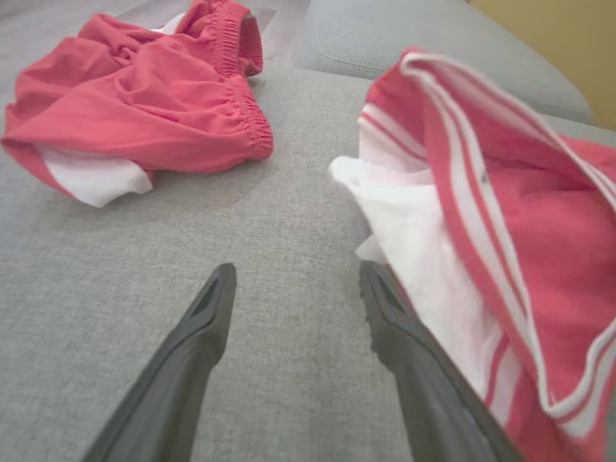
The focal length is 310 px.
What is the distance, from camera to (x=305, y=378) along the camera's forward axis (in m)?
0.13

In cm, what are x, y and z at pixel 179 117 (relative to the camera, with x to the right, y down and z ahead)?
(-7.1, -6.3, 17.3)

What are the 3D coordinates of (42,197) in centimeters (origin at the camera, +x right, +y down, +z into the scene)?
(-15.4, -2.0, 17.3)

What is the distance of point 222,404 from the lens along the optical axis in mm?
119

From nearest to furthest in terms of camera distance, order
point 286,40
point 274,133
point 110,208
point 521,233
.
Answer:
1. point 521,233
2. point 110,208
3. point 274,133
4. point 286,40

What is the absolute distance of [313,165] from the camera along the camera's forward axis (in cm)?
21.9

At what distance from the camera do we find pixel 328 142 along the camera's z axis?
24.1 centimetres

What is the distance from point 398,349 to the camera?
7.7 centimetres

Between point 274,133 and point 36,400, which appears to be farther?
point 274,133

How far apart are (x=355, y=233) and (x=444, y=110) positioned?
0.247ft

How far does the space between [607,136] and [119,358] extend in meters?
0.49

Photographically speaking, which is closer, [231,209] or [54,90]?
[231,209]

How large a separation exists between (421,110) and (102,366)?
7.43 inches

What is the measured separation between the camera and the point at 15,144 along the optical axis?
0.15 metres

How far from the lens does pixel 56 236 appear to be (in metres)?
0.16

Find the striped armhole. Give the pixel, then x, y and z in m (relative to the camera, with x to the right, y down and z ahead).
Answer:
(457, 154), at (0.067, -0.035, 0.145)

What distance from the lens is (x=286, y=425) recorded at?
11.7cm

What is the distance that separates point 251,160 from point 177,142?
0.189 ft
